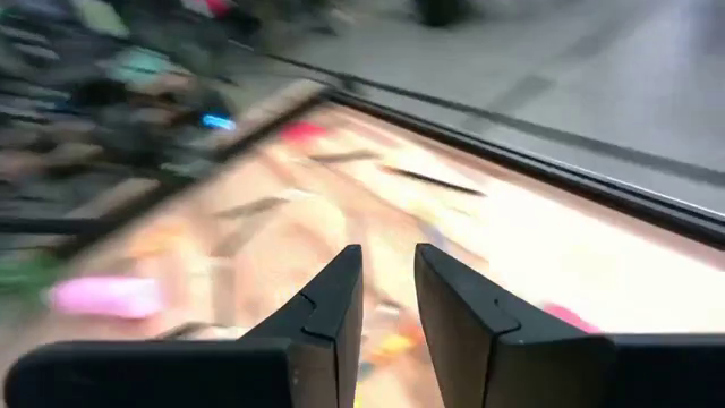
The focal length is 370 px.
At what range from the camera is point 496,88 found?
236.1cm

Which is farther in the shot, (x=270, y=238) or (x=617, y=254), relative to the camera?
(x=270, y=238)

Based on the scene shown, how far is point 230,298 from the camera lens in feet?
1.449

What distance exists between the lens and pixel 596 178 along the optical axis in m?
0.387

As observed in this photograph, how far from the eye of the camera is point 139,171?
645mm

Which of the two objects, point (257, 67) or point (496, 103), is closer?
point (496, 103)

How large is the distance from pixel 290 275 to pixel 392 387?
18.6 centimetres

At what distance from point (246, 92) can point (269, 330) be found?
4250 millimetres

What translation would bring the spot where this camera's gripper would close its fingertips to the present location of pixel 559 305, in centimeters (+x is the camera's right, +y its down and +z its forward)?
(15.6, 6.7, 20.1)

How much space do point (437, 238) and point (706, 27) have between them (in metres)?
2.789

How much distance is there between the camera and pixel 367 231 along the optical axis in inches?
17.93

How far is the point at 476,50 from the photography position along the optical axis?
2.920 metres

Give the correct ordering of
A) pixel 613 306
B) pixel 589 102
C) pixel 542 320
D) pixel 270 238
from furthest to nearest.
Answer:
pixel 589 102, pixel 270 238, pixel 613 306, pixel 542 320

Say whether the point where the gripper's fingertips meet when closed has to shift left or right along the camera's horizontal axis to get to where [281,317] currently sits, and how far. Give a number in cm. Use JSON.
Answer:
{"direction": "left", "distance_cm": 2.5}

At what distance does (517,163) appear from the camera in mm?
446

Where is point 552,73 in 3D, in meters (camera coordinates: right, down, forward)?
(1.199, -0.823, 2.309)

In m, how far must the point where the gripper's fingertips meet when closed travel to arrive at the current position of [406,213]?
0.350

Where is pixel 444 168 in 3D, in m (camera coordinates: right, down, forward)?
(0.112, -0.048, 0.500)

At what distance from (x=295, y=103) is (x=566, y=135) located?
1557mm

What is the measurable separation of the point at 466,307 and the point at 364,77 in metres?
3.356

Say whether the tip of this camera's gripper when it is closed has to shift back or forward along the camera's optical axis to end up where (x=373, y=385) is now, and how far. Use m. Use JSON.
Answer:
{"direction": "forward", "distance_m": 0.201}

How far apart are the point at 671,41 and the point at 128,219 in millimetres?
2856

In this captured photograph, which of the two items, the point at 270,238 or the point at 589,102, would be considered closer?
the point at 270,238

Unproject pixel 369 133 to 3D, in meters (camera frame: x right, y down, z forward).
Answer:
(0.014, -0.121, 0.635)

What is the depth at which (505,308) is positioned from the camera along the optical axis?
0.070 m

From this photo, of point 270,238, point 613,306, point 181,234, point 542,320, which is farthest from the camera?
point 181,234

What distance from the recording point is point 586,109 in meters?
1.925
